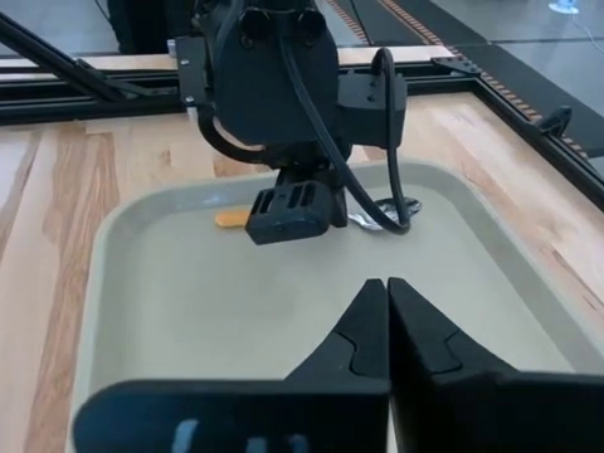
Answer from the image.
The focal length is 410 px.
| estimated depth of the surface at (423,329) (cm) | 7.3 |
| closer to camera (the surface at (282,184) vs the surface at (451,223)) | surface at (282,184) |
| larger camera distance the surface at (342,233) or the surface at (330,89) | surface at (342,233) |
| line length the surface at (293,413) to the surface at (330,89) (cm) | 19.2 |
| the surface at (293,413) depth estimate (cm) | 3.6 |
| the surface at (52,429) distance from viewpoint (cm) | 25.5 |
